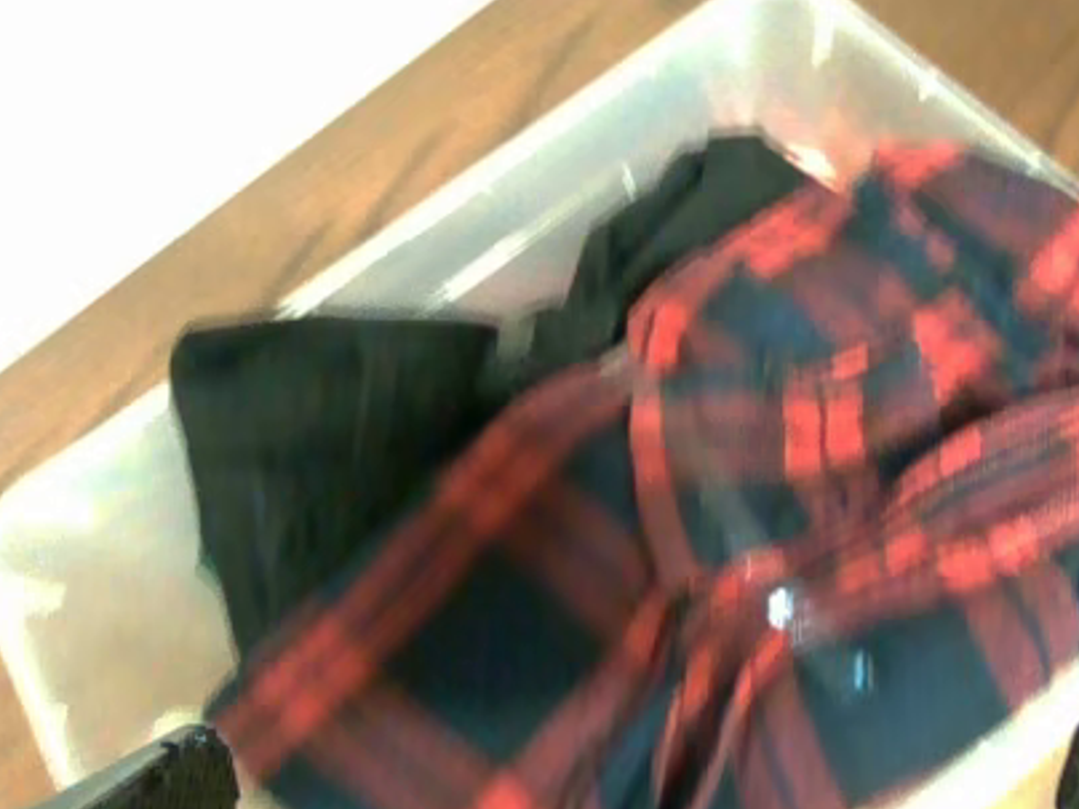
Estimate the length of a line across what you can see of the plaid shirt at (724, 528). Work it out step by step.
Actual span ≈ 15.8 cm
Edges: (588, 366), (927, 771)
Span in the image = √((927 - 588)² + (771 - 366)²) = 528 px
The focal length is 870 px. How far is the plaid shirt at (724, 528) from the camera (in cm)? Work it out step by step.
Depth = focal length × actual span / span in the image = 870 × 15.8 / 528 = 26.0 cm
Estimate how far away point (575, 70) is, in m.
0.52
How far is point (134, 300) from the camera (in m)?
0.51
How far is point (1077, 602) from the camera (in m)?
0.23
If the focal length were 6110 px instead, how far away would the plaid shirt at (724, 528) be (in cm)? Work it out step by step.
Depth = focal length × actual span / span in the image = 6110 × 15.8 / 528 = 182.8 cm
